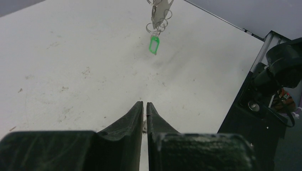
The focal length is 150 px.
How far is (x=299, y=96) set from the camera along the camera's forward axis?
44.6 cm

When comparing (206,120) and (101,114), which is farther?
(206,120)

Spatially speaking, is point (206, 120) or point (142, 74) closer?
point (206, 120)

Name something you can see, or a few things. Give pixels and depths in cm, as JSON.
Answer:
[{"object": "green tag", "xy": [153, 44], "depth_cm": 48.7}]

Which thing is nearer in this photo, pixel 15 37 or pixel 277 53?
pixel 277 53

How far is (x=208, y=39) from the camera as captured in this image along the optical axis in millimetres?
537

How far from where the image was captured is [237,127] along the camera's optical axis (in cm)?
37.0

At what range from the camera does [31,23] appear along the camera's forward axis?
18.78 inches

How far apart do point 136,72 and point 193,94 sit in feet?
0.545

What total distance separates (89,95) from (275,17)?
0.690 m

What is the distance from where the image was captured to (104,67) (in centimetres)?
42.1

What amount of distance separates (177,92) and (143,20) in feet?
0.998

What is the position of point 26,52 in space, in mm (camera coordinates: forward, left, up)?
(416, 337, 94)

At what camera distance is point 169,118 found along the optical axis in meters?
0.364

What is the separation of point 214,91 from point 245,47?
9.83 inches

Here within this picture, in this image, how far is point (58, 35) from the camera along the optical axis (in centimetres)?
46.3

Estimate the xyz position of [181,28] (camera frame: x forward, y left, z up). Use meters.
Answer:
(0.550, -0.112, 0.210)

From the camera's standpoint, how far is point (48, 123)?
1.070 feet
